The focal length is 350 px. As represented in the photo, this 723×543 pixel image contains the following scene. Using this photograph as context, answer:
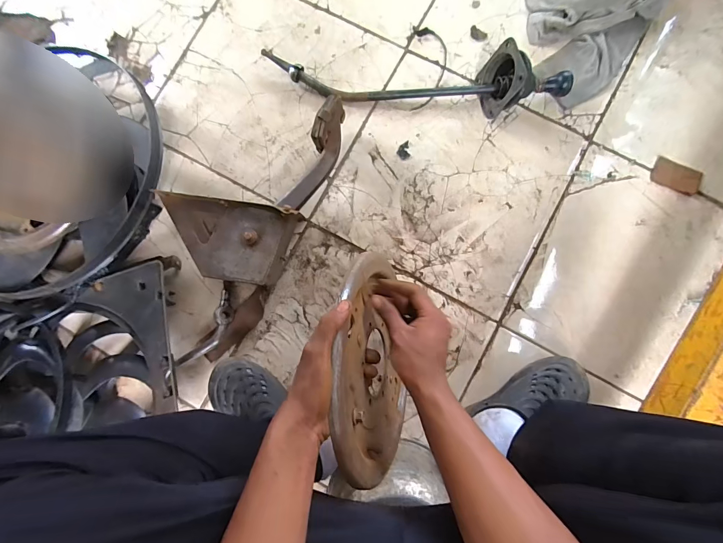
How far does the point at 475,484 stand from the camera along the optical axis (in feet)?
1.12

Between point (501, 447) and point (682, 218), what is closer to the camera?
point (501, 447)

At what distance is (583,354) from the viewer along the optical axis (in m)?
0.63

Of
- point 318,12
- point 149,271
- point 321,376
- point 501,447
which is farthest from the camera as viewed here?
point 318,12

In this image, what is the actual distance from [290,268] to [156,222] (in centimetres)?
27.5

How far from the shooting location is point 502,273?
25.72 inches

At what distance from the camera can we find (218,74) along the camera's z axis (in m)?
0.69

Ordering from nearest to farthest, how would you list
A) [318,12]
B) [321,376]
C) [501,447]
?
[321,376]
[501,447]
[318,12]

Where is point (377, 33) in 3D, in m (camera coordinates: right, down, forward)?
(0.031, -0.466, 0.683)

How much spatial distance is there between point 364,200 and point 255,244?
0.22 meters

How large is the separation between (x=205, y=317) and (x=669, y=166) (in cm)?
91.0

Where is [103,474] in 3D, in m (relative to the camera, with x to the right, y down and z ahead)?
(-0.221, 0.174, 0.300)

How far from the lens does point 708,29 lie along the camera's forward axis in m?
0.67

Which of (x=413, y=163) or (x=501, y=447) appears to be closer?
(x=501, y=447)

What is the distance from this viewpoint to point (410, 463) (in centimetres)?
54.4

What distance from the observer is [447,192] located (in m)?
0.67

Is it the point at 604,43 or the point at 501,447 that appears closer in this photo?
the point at 501,447

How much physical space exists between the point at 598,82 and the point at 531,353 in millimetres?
527

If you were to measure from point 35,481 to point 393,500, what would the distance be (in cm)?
40.7

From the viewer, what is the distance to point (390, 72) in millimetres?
682

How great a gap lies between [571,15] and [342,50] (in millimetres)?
428

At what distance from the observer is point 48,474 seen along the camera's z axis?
0.28 m

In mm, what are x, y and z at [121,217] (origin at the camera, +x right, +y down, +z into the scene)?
(-398, -90, 579)
